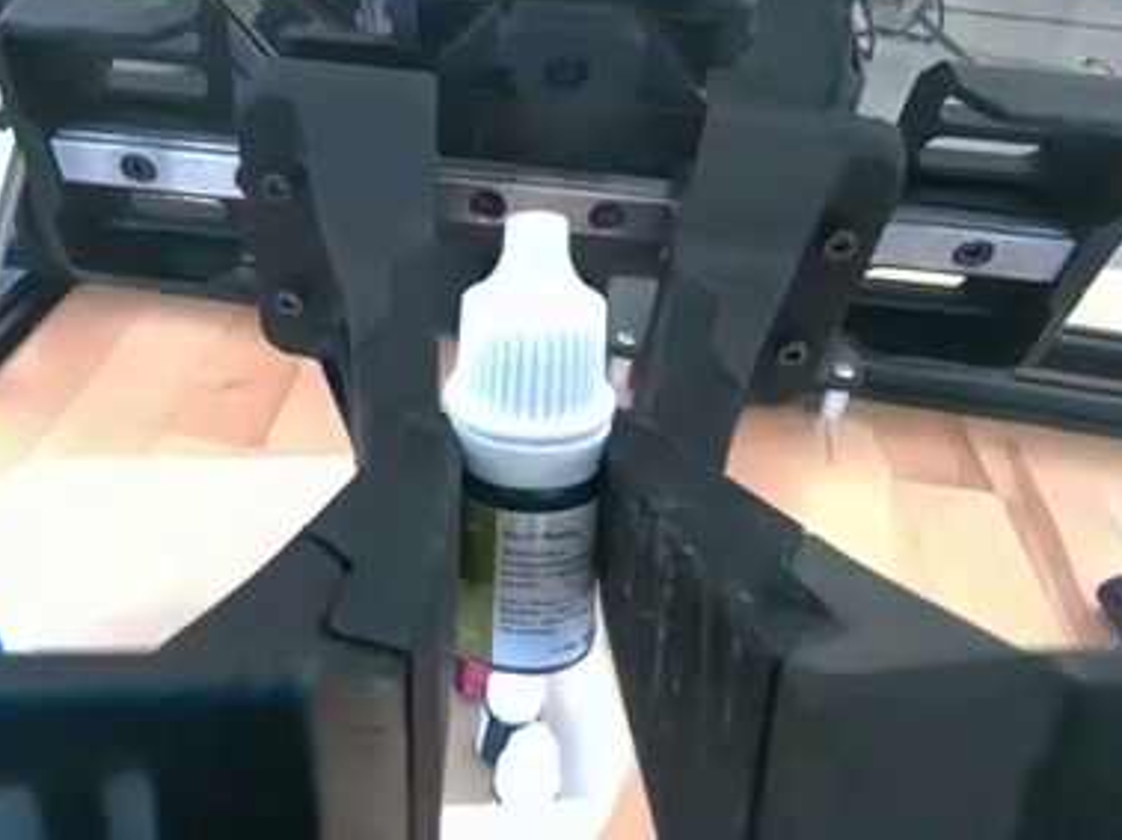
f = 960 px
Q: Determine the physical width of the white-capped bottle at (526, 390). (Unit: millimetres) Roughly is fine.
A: about 14 mm
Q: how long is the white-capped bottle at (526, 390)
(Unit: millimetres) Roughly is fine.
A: about 48 mm
